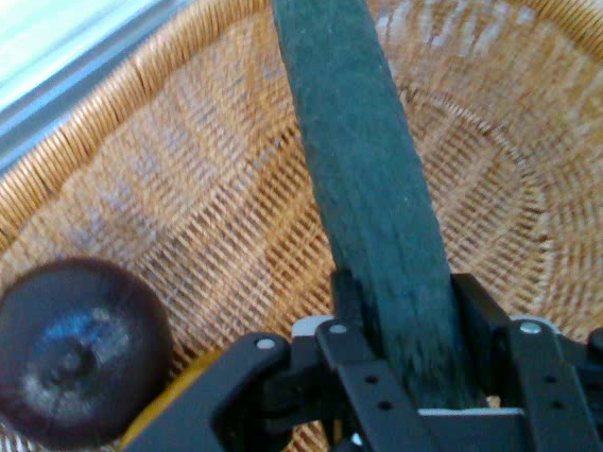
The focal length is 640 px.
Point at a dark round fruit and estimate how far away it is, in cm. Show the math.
Position in the image: (71, 348)
Edge pixels: (7, 290), (139, 412)
Apparent size = sqrt((139 - 7)^2 + (412 - 290)^2) = 180 px
Actual size ≈ 7.6 cm
Distance = focal length * actual size / apparent size = 640 * 7.6 / 180 = 27.0 cm
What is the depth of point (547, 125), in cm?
34.7
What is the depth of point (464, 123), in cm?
36.3
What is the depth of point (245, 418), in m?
0.121
